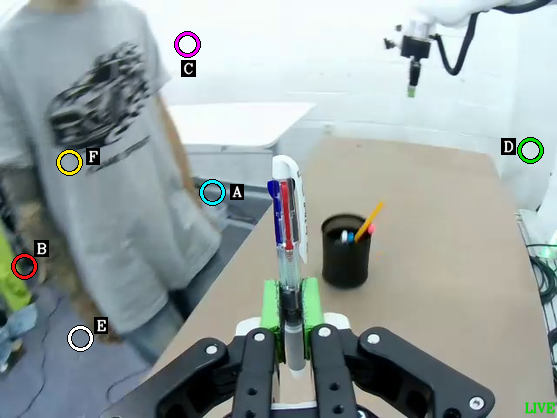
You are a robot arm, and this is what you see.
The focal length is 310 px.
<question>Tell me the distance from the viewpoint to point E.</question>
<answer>1.39 metres</answer>
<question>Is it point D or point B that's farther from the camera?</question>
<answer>Point B</answer>
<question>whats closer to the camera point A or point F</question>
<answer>Point F</answer>
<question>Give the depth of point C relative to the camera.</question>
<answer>2.01 metres</answer>
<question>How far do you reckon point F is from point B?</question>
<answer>2.27 metres</answer>
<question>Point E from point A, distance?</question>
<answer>1.62 metres</answer>
